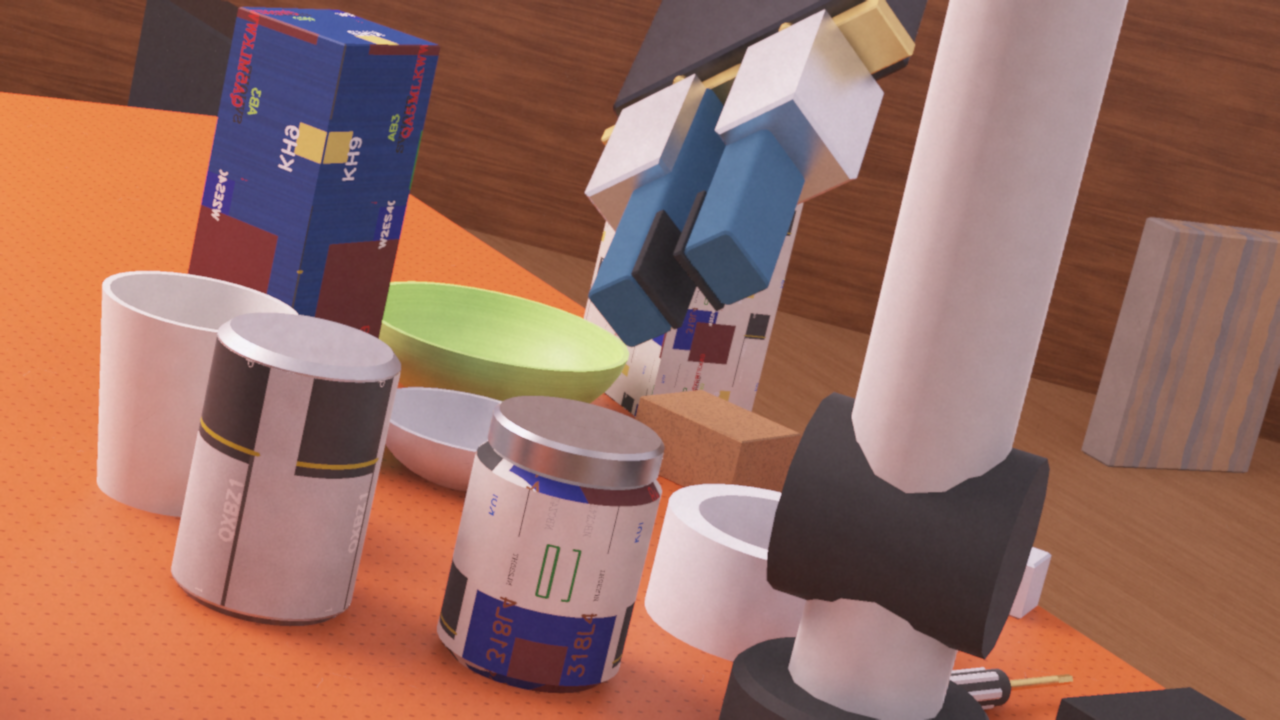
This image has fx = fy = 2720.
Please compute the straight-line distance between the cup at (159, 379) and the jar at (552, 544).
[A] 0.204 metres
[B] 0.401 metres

[A] 0.204 metres

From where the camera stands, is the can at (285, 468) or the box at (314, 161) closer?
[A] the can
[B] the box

[A] the can

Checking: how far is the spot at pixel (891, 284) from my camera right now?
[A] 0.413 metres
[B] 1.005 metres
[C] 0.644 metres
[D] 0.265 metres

[B] 1.005 metres

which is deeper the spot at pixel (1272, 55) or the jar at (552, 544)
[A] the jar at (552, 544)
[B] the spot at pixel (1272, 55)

[B] the spot at pixel (1272, 55)

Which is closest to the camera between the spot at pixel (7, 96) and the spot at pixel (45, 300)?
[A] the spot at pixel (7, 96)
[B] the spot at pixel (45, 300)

[B] the spot at pixel (45, 300)

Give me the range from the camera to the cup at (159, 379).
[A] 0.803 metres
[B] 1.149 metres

[B] 1.149 metres

